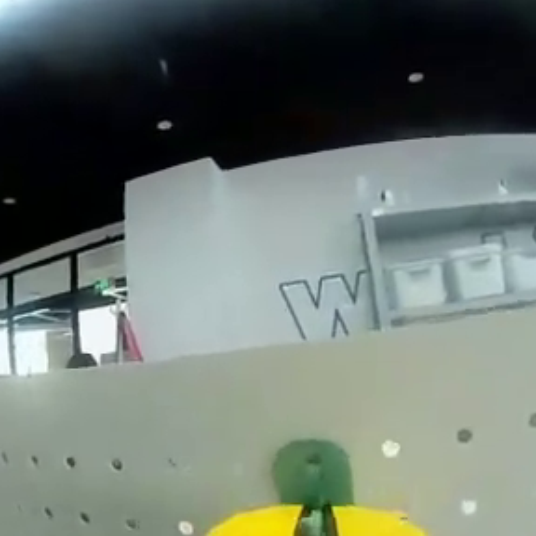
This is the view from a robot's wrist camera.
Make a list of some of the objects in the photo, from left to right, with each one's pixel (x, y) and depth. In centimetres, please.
- white storage bin: [421, 283], 196.9 cm
- white storage bin: [475, 272], 190.0 cm

